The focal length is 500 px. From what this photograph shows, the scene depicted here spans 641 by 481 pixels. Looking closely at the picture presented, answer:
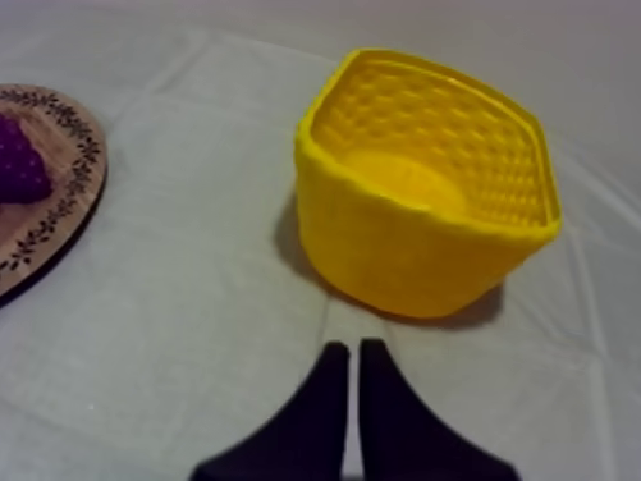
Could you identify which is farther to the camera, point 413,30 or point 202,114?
point 413,30

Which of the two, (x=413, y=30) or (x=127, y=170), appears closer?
(x=127, y=170)

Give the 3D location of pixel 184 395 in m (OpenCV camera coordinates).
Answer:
(-0.080, 0.089, 0.271)

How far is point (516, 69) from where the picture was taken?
584mm

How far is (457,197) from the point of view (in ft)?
1.479

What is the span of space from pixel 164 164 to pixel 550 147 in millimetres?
462

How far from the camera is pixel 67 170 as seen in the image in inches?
14.36

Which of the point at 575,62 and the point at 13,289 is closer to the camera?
the point at 13,289

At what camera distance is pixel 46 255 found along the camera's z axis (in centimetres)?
30.1

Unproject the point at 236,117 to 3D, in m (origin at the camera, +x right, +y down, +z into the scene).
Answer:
(-0.084, -0.120, 0.473)

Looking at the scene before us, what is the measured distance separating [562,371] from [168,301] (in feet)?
0.947

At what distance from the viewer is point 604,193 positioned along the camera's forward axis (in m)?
0.537

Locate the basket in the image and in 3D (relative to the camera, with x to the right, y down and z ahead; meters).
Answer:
(403, 256), at (0.049, 0.009, 0.290)

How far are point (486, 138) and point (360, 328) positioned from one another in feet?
0.730

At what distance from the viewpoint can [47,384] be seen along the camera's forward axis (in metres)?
0.252

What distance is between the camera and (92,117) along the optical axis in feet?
1.364

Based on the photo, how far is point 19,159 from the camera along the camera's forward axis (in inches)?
12.82

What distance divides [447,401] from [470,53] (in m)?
0.460
